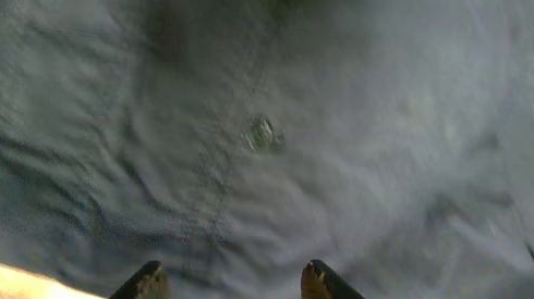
- How far does the camera sit from the garment at (x=258, y=114)? [millimeters]
- 204 mm, roughly.
- How should I move, left or right, to get my gripper in line with the garment at (x=258, y=114)?
- Right for the garment at (x=258, y=114).
